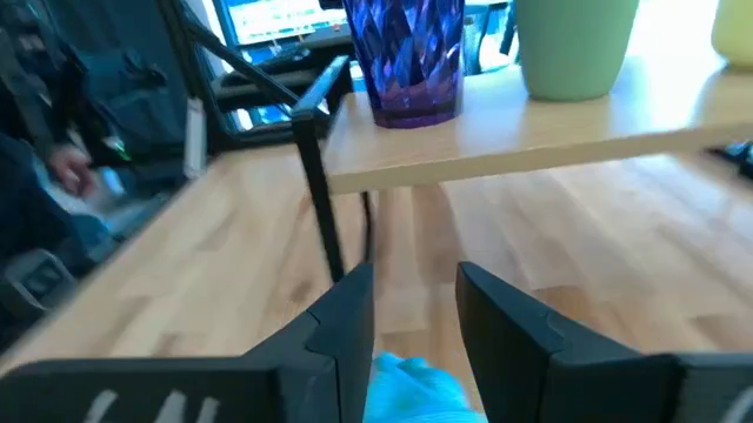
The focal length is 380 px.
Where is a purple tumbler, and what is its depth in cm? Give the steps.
Pixel: (406, 31)
Endpoints: (360, 64), (459, 64)
Span in pixels = 459 - 360 = 99 px
Physical span ≈ 6.1 cm
Depth = focal length * physical span / span in pixels = 380 * 6.1 / 99 = 23.4 cm
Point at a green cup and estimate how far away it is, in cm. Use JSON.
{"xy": [573, 31], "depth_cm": 21.9}
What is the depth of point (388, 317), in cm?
30.6
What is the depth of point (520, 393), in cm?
6.7
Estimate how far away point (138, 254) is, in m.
0.45
